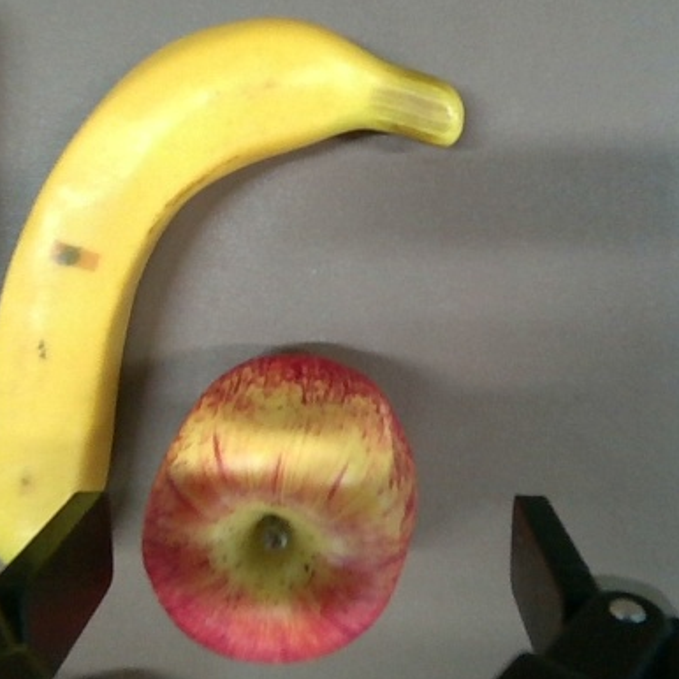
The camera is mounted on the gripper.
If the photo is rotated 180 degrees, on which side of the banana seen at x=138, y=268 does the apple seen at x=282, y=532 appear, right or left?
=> left
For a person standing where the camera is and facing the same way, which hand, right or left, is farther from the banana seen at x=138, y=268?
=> right
